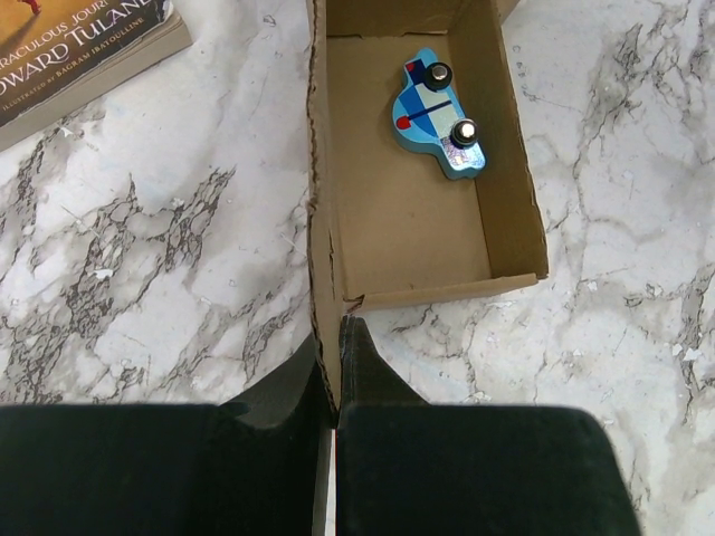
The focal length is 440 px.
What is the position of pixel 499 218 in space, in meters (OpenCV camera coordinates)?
(0.079, -0.032, 0.251)

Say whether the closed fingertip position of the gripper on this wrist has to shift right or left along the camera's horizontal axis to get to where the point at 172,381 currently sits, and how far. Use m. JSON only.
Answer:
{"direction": "left", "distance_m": 0.094}

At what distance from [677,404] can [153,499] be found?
0.327m

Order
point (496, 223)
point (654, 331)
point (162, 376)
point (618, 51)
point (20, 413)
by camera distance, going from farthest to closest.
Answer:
point (618, 51) > point (654, 331) > point (496, 223) > point (162, 376) > point (20, 413)

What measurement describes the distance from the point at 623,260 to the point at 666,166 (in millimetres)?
78

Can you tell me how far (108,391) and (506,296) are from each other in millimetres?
230

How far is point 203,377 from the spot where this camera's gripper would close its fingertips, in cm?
12.3

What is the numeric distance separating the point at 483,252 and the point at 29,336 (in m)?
0.255

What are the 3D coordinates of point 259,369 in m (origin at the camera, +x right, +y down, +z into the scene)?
(-0.056, 0.052, 0.241)

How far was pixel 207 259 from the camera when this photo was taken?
0.247m

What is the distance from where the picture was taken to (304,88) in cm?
27.1

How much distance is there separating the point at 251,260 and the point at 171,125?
94 millimetres

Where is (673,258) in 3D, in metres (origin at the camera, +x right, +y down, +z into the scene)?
(0.206, -0.010, 0.286)

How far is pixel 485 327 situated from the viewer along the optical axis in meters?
0.262

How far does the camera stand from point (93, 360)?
230mm

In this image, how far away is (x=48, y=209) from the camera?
9.45 inches

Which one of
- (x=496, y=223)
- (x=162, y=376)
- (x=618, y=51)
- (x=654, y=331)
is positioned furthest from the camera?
(x=618, y=51)

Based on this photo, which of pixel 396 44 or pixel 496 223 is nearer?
pixel 496 223

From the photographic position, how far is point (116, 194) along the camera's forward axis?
246mm

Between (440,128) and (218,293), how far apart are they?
0.158 meters

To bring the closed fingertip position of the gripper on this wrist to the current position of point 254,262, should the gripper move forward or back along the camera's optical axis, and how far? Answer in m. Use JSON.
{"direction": "forward", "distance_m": 0.101}

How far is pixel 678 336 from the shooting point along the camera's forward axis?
278mm

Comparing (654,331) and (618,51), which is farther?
(618,51)

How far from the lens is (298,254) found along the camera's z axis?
0.834ft

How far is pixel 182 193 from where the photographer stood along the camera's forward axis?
0.823ft

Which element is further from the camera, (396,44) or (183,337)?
(396,44)

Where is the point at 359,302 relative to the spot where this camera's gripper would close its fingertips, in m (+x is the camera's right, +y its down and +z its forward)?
(0.006, -0.005, 0.057)
